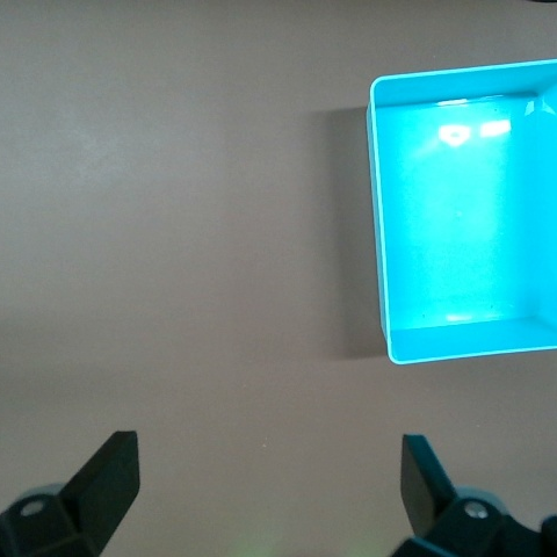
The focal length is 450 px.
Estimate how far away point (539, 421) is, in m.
0.650
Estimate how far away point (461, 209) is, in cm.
59.7
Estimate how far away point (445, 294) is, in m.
0.617
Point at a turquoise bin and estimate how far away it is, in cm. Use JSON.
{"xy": [483, 151], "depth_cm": 58.4}
